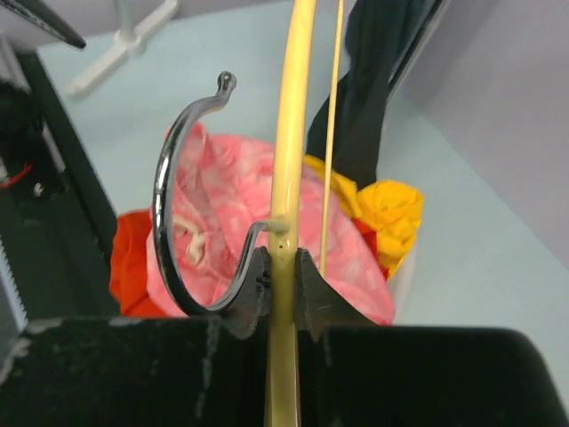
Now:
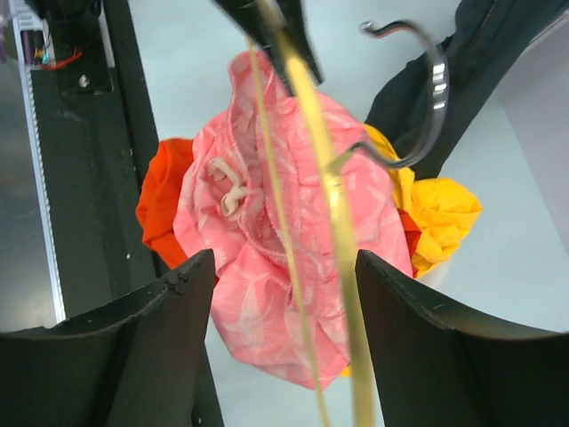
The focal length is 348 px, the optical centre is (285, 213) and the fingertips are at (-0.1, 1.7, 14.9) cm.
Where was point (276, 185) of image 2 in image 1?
[232, 224]
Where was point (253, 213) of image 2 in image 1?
[217, 253]
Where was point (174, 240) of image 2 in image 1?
[152, 303]
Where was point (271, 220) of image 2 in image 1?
[235, 254]
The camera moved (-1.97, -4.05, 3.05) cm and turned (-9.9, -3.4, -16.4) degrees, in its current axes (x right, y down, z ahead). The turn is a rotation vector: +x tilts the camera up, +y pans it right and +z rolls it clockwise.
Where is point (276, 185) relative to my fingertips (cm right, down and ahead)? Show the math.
In image 1: (232, 224)
Lens distortion: small
Without the rotation = (232, 224) rotated by (9.9, 3.4, 16.4) degrees = (260, 152)
Shift in y = 152 - 185 = -33 px
Pixels from centre = 152 - 213 = -61 px
Depth = (focal length * move down - pixels from centre * move ahead) / shift = (348 * (-4.05) - (-61) * 3.05) / (-33) = (-1409.4 - (-186.05)) / (-33) = -1223.35 / (-33) = 37.1 cm
Right of the camera = (x - centre x) * depth / focal length = (276 - 285) * 37.1 / 348 = -1.0 cm
Down from the camera = (y - centre y) * depth / focal length = (185 - 213) * 37.1 / 348 = -3.0 cm
Offset = (right, down, depth) - fingertips = (-1.0, -3.0, 37.1) - (-0.1, 1.7, 14.9) = (-0.9, -4.7, 22.2) cm
If I closed now, would that point be between the fingertips? no
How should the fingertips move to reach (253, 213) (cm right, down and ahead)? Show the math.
In image 1: (217, 253)
Lens distortion: small
Without the rotation = (217, 253) rotated by (9.9, 3.4, 16.4) degrees = (238, 176)
Shift in y = 176 - 213 = -37 px
Pixels from centre = 176 - 213 = -37 px
Depth = (focal length * move down - pixels from centre * move ahead) / shift = (348 * (-4.05) - (-37) * 3.05) / (-37) = (-1409.4 - (-112.85)) / (-37) = -1296.55 / (-37) = 35.0 cm
Right of the camera = (x - centre x) * depth / focal length = (253 - 285) * 35.0 / 348 = -3.2 cm
Down from the camera = (y - centre y) * depth / focal length = (213 - 213) * 35.0 / 348 = 0.0 cm
Offset = (right, down, depth) - fingertips = (-3.2, 0.0, 35.0) - (-0.1, 1.7, 14.9) = (-3.1, -1.7, 20.1) cm
If I closed now, would that point be between the fingertips? no
